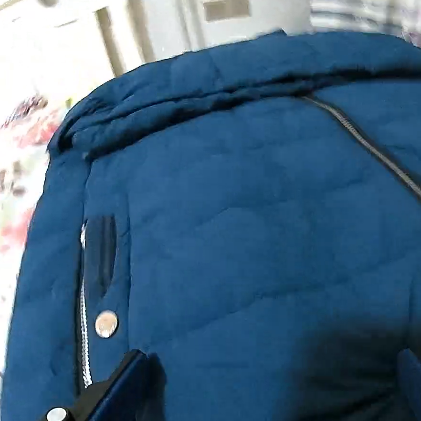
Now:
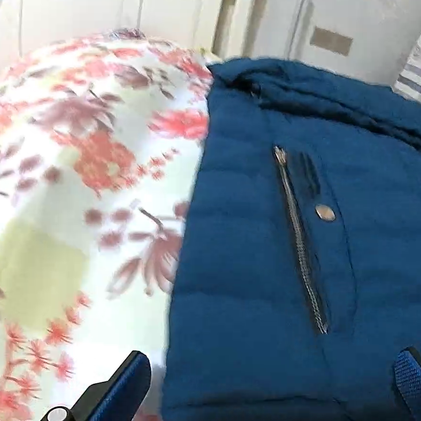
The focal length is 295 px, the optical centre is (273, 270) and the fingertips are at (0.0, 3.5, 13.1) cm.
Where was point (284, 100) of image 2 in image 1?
[101, 142]
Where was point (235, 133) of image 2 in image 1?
[43, 232]
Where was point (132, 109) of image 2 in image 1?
out of view
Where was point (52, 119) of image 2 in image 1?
out of view
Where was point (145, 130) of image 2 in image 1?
out of view
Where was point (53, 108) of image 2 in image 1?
out of view
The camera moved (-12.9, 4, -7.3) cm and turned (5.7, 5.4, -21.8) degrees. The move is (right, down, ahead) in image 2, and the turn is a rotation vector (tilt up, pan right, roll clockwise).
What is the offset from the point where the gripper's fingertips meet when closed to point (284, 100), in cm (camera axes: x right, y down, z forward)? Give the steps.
In image 1: (101, 142)
Lens distortion: too large to triangulate
Depth by eye ≈ 28.3 cm
Right of the camera ≈ 1.1 cm
Down from the camera ≈ -18.4 cm
From the fingertips = (right, down, depth) - fingertips = (1.1, -18.4, 28.3) - (0.0, 3.5, 13.1) = (1.1, -21.9, 15.2) cm
Between the fingers? no
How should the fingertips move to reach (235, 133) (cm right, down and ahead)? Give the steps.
In image 1: (43, 232)
Lens distortion: too large to triangulate
Depth by eye ≈ 22.9 cm
Right of the camera ≈ -3.2 cm
Down from the camera ≈ -11.5 cm
From the fingertips = (right, down, depth) - fingertips = (-3.2, -11.5, 22.9) - (0.0, 3.5, 13.1) = (-3.2, -15.0, 9.8) cm
Between the fingers? no
